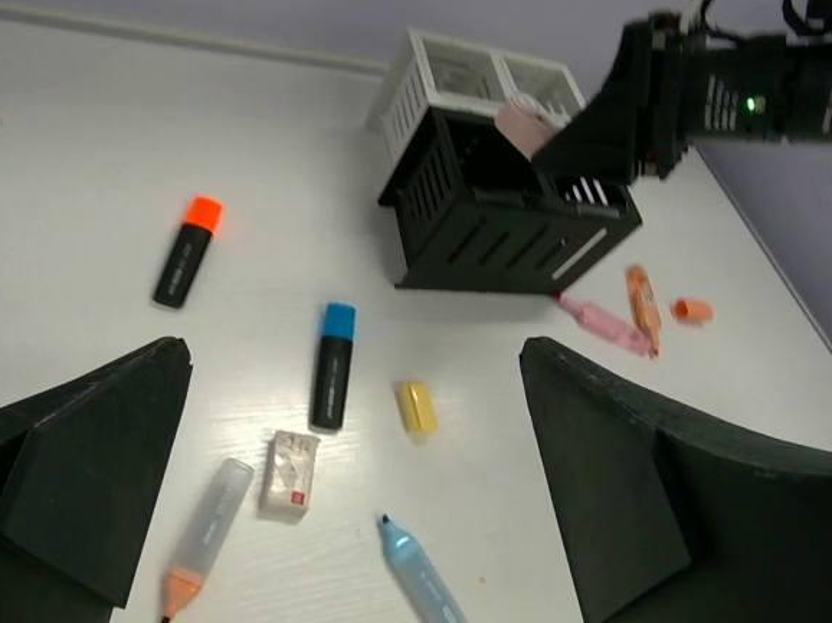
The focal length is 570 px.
Would a 50 mm slot accommodate the white eraser located at column 292, row 455 widthwise? Yep.
How far does the white eraser located at column 292, row 455 extend at its longest? About 55 mm, I think.
Find the distance between the blue highlighter located at column 418, row 581 and the camera. Roughly 381 mm from the viewpoint.
Need depth of the orange-tipped highlighter located at column 200, row 538 from the camera. About 348 mm from the camera.
depth of the white eraser located at column 292, row 455 It's roughly 393 mm from the lens.
How far off is the blue-capped marker located at column 331, row 366 from whoever took this picture? 440 mm or so.
